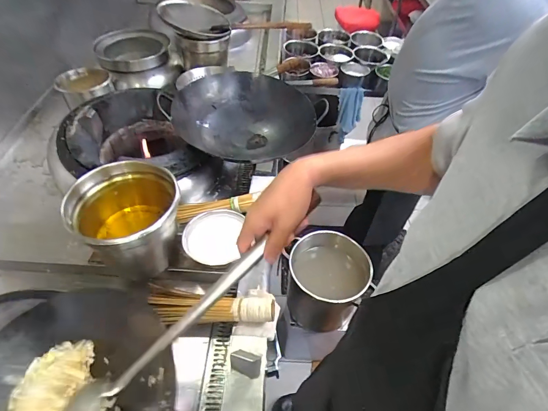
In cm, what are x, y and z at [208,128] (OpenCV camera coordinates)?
(-20.9, -24.7, 106.0)

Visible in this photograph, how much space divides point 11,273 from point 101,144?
1.558 ft

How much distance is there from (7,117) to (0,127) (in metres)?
0.04

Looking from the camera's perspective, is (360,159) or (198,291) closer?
(360,159)

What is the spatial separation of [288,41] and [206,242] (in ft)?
3.40

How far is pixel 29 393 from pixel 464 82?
107.8 centimetres

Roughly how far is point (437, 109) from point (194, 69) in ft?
2.90

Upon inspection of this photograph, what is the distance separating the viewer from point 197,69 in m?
1.29

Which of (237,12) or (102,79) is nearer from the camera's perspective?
(102,79)

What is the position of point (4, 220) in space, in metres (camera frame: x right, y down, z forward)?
(-0.756, 0.043, 0.928)

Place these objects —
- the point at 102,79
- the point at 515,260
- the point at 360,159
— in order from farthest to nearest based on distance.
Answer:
the point at 102,79
the point at 360,159
the point at 515,260

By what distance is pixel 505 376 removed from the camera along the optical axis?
179 millimetres

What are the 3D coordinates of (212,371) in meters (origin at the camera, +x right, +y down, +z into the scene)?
(-0.137, 0.367, 0.730)

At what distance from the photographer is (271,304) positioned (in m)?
0.72

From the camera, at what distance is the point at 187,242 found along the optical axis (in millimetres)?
773

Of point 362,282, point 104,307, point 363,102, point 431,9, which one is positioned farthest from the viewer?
point 363,102

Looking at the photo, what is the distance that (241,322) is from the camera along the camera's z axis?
73.0cm

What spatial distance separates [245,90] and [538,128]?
3.340 ft

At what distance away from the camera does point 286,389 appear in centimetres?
132.3

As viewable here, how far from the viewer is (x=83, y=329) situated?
2.030ft

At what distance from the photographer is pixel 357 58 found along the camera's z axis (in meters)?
1.34

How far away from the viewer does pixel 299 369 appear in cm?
136.7
